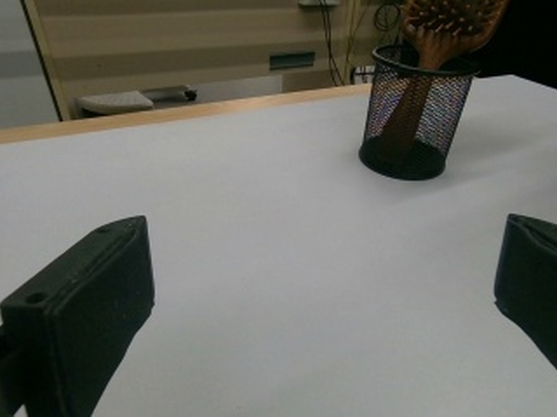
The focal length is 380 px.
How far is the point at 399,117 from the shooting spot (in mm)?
316

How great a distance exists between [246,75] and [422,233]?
1.41 meters

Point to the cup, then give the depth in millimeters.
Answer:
[413,112], 309 millimeters

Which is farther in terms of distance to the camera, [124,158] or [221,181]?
[124,158]

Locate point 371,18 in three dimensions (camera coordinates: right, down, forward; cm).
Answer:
(39.9, -81.7, 160.7)

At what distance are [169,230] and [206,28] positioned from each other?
1.30 meters

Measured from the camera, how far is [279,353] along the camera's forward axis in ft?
0.64

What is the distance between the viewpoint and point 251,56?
1.51 meters

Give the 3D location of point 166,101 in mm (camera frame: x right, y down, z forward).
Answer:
(-617, -589, 2082)

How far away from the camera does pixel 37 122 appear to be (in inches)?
49.59

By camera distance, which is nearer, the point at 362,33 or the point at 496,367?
the point at 496,367

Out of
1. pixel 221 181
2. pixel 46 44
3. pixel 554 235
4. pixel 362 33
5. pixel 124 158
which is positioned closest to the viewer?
pixel 554 235

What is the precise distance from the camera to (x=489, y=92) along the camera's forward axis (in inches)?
21.99

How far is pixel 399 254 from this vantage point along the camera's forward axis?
0.26 metres

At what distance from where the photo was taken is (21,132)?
0.44m

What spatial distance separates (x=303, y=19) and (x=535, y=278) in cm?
161.1

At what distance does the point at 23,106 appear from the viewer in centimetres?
121.6

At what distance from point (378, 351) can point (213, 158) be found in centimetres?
23.6
